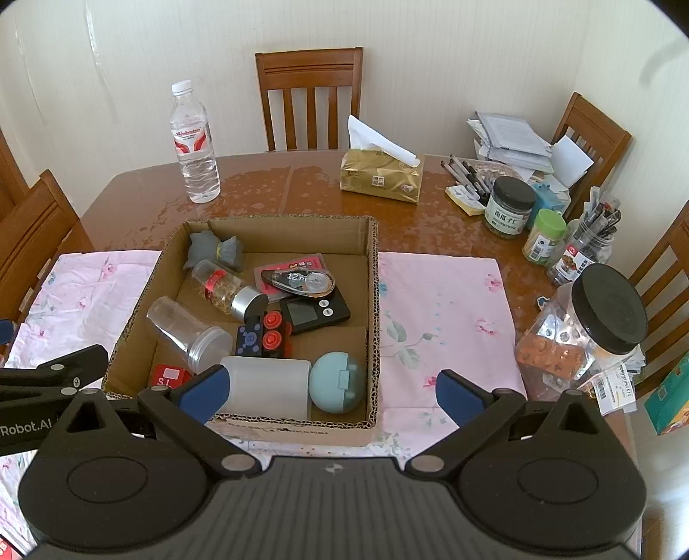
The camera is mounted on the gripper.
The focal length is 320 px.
[request] Along the viewing direction, how far away is the point at (328, 238), in centimetres?
[reply] Approximately 39.8 cm.
[request] Along the viewing direction, how far away is the point at (526, 326), in centimetres?
[reply] Approximately 35.5 cm.
[request] Along the viewing direction, how far away is the point at (295, 109), in centimetres?
[reply] Approximately 106.9 cm.
[request] Along the viewing direction, how far away is the gold-filled bottle at (224, 291), in centimetres?
[reply] Approximately 32.8 cm.
[request] Along the viewing direction, how far away is the black scale at (315, 312), in centimetres?
[reply] Approximately 34.3 cm.
[request] Along the viewing direction, how far away is the toy train at (263, 336), in centimetres?
[reply] Approximately 29.9 cm.
[request] How far is the gold-filled bottle at (224, 291) away from the cardboard box at (373, 302), in centimetres?
[reply] Approximately 15.7 cm.
